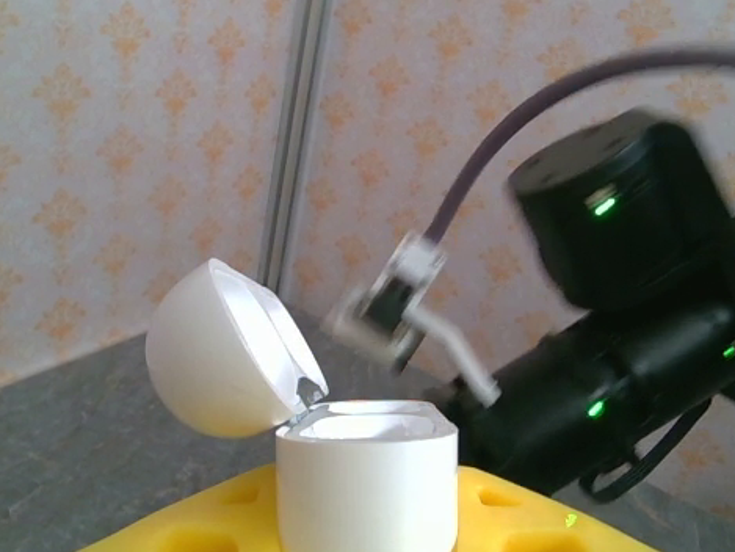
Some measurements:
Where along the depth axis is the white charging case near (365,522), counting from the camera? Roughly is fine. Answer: 6 cm
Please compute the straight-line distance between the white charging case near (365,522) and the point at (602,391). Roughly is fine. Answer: 21 cm
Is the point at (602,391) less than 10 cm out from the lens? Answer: No
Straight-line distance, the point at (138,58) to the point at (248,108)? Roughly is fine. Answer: 19 cm
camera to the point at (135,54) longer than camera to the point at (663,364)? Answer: Yes
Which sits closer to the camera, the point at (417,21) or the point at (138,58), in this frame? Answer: The point at (138,58)
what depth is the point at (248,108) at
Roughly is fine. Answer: 81 cm
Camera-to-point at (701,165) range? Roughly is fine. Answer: 23 cm
